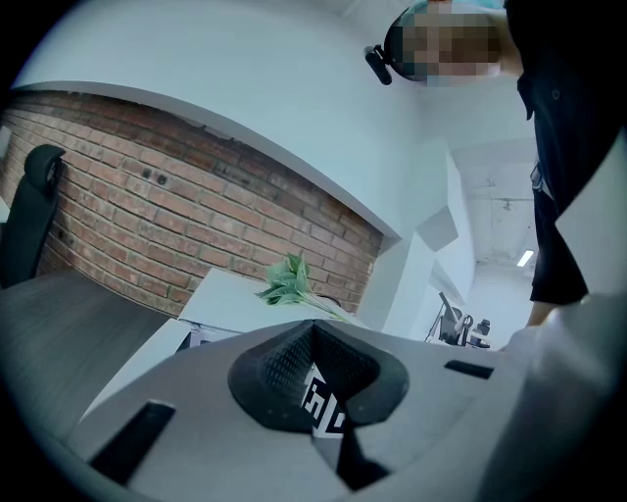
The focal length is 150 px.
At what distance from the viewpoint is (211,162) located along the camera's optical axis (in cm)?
40.0

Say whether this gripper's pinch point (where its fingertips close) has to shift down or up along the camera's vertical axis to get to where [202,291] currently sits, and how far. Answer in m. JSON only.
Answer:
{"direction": "down", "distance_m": 0.024}

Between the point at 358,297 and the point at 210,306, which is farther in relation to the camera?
the point at 358,297

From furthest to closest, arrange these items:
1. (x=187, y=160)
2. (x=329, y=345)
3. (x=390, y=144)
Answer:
(x=390, y=144) → (x=187, y=160) → (x=329, y=345)

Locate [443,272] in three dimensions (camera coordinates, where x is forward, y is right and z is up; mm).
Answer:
(1162, 1267, -223)

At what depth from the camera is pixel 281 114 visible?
0.37 meters

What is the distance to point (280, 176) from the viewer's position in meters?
0.52

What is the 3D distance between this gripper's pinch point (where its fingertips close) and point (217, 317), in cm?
17.0

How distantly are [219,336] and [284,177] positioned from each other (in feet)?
1.76

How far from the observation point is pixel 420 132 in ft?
2.71

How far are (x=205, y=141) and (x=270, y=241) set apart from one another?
0.44 metres

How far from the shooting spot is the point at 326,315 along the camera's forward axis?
363 mm

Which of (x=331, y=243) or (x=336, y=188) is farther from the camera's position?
(x=331, y=243)

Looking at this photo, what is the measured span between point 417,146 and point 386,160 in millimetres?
478

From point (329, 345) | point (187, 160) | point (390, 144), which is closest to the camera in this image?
point (329, 345)

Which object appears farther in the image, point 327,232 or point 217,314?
point 327,232

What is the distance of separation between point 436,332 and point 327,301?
2.71 metres

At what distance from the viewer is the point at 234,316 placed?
0.673 ft

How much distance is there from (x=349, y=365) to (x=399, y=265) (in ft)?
2.49

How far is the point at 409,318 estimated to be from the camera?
76.5cm

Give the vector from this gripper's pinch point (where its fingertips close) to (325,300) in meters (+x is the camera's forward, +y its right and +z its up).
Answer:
(0.407, 0.037, -0.132)

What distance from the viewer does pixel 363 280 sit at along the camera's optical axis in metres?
0.80

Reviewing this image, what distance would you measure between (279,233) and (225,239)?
194 mm

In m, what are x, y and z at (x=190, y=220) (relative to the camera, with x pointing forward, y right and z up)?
(0.397, -0.401, 0.095)

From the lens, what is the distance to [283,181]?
52.8 cm

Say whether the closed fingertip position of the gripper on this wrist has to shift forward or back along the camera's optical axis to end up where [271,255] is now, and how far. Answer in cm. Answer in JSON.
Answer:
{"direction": "forward", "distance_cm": 43.3}

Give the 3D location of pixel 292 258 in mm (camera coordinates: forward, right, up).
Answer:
(362, -52, -22)
